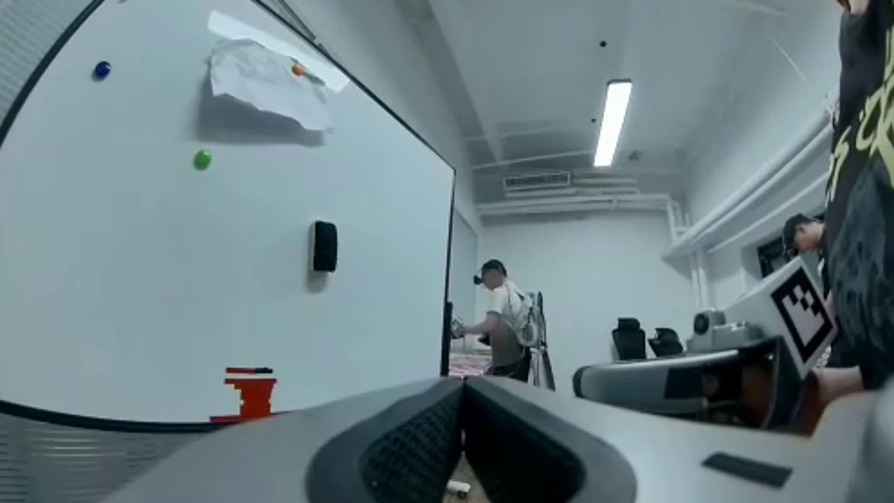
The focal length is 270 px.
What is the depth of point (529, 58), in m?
2.510
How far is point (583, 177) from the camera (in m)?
4.157
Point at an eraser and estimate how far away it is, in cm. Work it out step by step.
Position in the image: (325, 246)
Edge pixels: (325, 222), (325, 273)
Size in pixels = 273 − 222 = 51 px
Actual size ≈ 10.6 cm
Distance = focal length × actual size ÷ size in pixels = 270 × 10.6 ÷ 51 = 56.1 cm
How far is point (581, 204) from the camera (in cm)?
416.2
